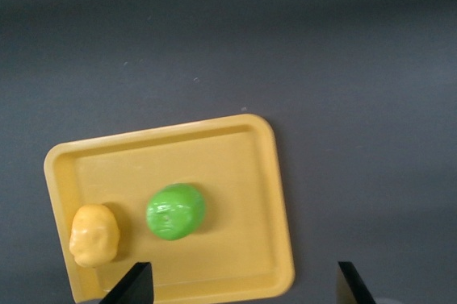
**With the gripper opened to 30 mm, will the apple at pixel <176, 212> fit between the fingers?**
no

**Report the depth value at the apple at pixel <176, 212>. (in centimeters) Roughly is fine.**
40 cm

